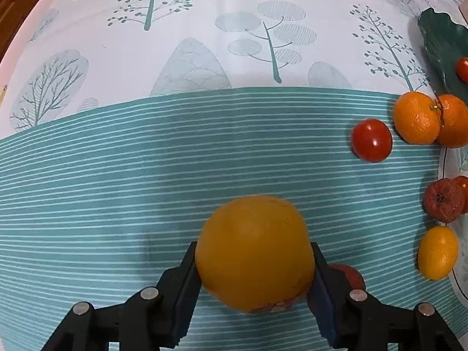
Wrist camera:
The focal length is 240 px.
Operator: Looking at this photo, what's the depth of the large orange in centimetres?
Robot: 8.4cm.
Operator: In the real world, how wide is the large orange in centimetres?
Robot: 4.8cm.
Operator: What is the distance between the tomato @ column 372, row 140 and the wrinkled red fruit @ column 443, row 200, measured point to point in centimetres?
Robot: 6.9cm.
Operator: Quick one: depth of the small yellow citrus in centimetres?
Robot: 11.4cm.
